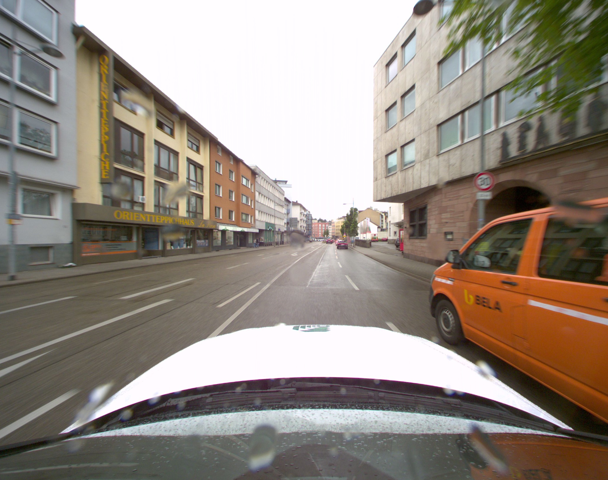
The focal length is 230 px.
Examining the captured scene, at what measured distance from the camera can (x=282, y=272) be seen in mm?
10860

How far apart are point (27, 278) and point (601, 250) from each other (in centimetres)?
1644

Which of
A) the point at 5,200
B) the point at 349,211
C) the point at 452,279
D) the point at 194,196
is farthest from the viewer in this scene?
the point at 349,211

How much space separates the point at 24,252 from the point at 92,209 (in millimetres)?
3280

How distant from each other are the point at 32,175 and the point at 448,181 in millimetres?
20156

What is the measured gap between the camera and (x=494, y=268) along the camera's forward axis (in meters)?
2.62

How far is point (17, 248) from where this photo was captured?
10.3 meters

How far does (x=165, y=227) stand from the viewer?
1895cm

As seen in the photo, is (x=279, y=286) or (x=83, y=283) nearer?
(x=279, y=286)

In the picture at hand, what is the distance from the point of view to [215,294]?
6.47 metres

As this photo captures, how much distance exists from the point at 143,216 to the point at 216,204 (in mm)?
11783

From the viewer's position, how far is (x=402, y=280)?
9064 millimetres

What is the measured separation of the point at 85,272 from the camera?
36.6 ft

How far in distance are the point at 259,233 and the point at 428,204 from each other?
122 feet

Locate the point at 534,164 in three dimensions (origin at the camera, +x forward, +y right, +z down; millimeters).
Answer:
(8368, 8323, -2706)

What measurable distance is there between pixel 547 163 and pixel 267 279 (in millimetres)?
10930

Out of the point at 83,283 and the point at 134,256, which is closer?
the point at 83,283

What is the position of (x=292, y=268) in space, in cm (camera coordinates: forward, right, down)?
(1254, -89, 159)

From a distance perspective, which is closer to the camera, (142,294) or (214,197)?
(142,294)

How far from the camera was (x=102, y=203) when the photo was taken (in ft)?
44.6

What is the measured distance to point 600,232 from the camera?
170 centimetres

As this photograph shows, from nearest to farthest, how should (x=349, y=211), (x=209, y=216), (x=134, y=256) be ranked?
(x=134, y=256)
(x=209, y=216)
(x=349, y=211)

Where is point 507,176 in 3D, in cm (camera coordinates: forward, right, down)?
(923, 810, -248)
